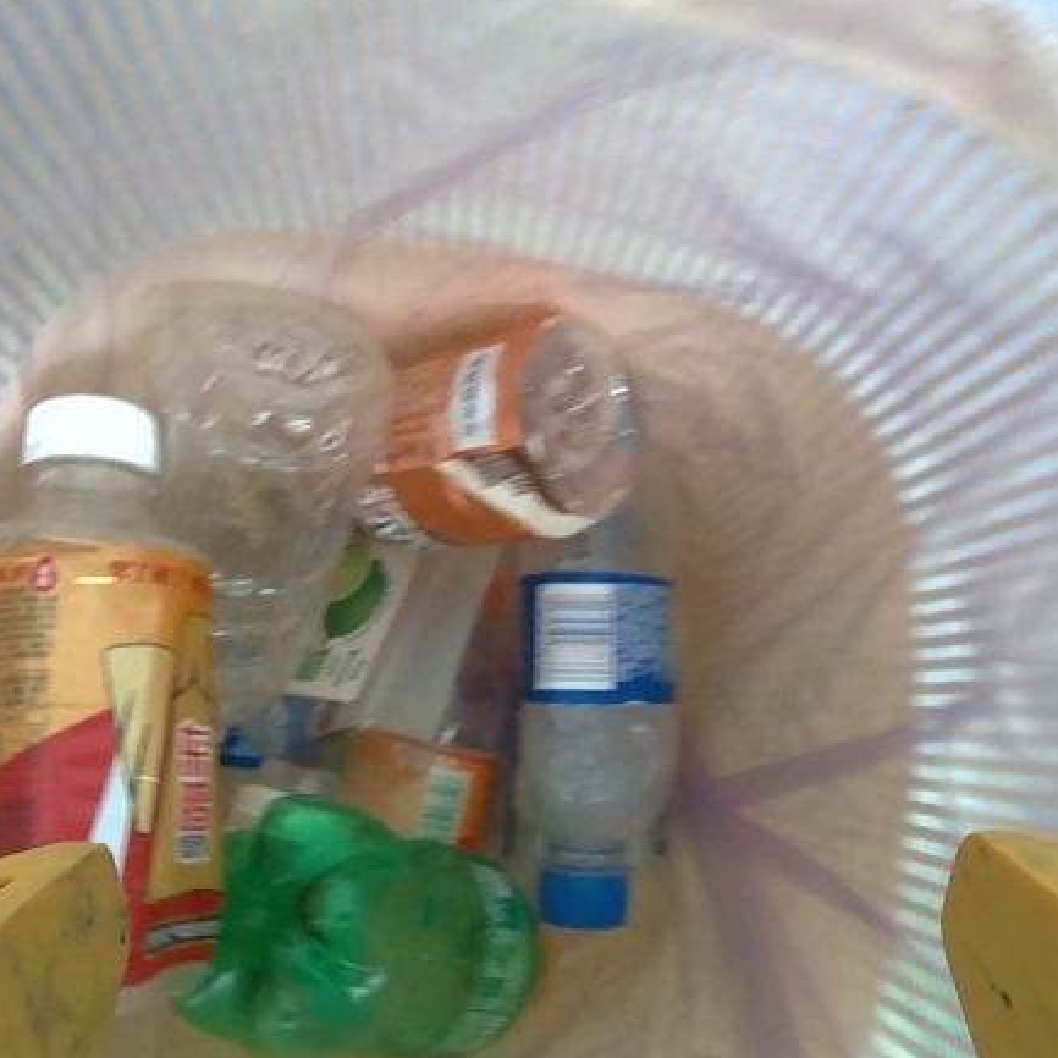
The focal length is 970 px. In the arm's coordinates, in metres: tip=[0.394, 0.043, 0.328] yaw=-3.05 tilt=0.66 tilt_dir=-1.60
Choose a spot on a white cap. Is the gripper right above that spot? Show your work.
White cap: at (94, 433)
Spot straight below the gripper: (472, 780)
Gap right in the picture: about -0.089 m
Gap up in the picture: about 0.082 m
Picture right, in the arm's axes = (cos(yaw), sin(yaw)) = (cos(-3.05), sin(-3.05)) = (-0.996, -0.091)
Picture up, in the arm's axes = (-sin(yaw), cos(yaw)) = (0.091, -0.996)
Move = gap right * picture right + gap up * picture up = -0.089 * (-0.996, -0.091) + 0.082 * (0.091, -0.996) = (0.096, -0.074) m
Target = tip + move = (0.394, 0.043) + (0.096, -0.074) = (0.490, -0.031) m
Length of the move = sqrt(0.096^2 + (-0.074)^2) = 0.121 m
Lined up (within 0.02 m)? 0.121 >= 0.02, so no
